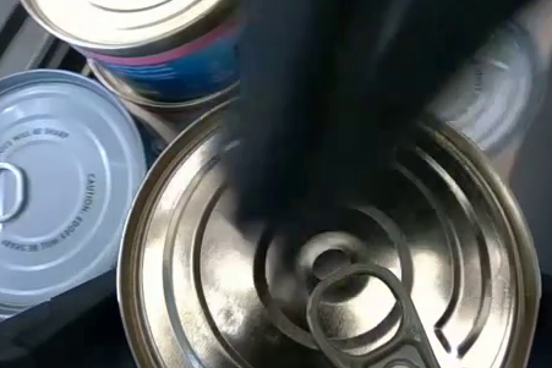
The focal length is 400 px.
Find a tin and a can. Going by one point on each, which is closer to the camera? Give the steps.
Tin: pixel (152, 25), depth ≈ 11.3 cm
Can: pixel (212, 296), depth ≈ 7.8 cm
Compare the depths: 7.8 < 11.3
Closer to the camera: can
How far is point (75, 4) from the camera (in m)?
0.119
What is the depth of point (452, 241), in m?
0.080
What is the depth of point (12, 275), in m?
0.131
